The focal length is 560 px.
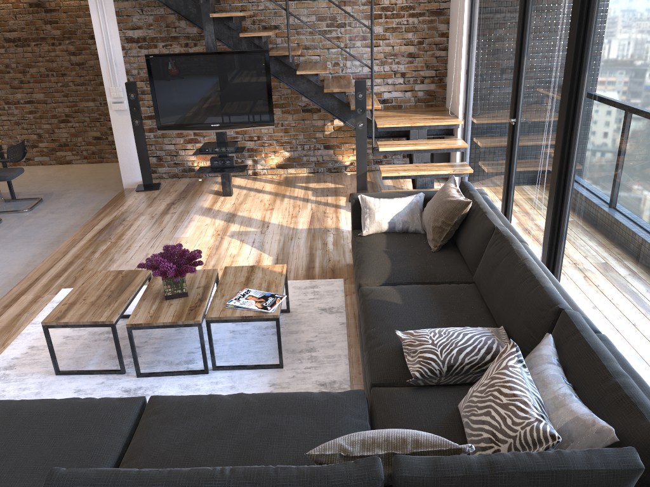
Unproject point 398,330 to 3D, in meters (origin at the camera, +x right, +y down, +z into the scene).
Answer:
(0.36, 0.39, 2.80)

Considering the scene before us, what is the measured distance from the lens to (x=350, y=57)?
17.9 ft

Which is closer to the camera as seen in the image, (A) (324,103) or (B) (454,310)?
(B) (454,310)

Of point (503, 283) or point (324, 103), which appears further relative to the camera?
point (324, 103)

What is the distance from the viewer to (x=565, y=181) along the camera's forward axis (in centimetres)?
343

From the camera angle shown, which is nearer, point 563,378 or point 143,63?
point 563,378

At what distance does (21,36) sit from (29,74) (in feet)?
1.69

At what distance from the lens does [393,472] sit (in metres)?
1.56

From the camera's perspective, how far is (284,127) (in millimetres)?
6675

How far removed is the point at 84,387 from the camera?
3.09 metres

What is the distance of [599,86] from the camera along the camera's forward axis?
300 cm

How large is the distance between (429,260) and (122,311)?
186cm

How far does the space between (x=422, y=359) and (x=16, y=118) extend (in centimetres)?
818

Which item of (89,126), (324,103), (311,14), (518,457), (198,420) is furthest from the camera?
(89,126)

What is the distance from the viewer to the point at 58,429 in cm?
223

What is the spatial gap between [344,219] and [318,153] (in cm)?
171

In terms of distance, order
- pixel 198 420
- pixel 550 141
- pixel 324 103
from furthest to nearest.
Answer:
1. pixel 324 103
2. pixel 550 141
3. pixel 198 420

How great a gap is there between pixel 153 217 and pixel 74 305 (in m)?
2.51

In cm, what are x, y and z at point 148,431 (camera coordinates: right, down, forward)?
(-70, 71, 221)

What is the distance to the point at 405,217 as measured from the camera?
12.9 feet

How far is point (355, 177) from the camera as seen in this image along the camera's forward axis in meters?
6.67

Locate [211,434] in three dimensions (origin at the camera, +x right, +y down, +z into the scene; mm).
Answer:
(-435, 699, 2160)

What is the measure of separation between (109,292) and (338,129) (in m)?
4.01
